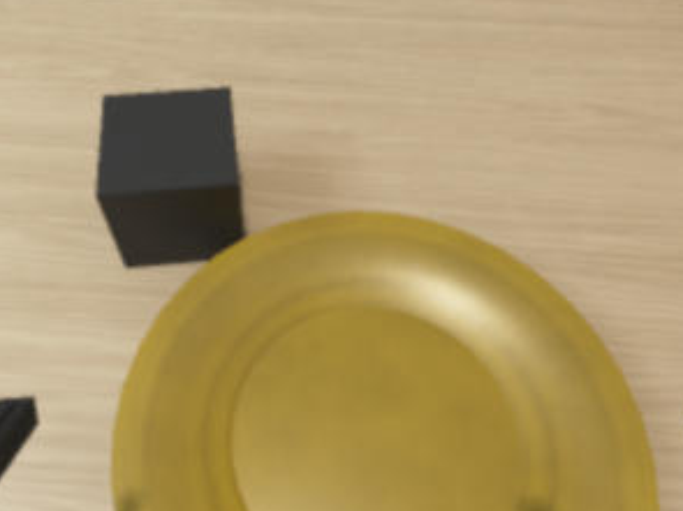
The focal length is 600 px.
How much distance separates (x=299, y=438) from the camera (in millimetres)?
210

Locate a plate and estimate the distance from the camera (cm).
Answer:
(385, 493), 20.3 cm

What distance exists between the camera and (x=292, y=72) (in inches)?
12.40

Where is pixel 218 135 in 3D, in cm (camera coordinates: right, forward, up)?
(-4.7, 22.0, 4.5)

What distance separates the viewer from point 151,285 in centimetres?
24.1

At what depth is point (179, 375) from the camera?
209mm

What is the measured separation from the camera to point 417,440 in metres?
0.214

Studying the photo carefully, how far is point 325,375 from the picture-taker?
8.79 inches

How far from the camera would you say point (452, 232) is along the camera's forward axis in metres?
0.249

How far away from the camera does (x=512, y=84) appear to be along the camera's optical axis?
32.3 cm

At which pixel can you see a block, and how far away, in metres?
(170,176), 0.208 metres
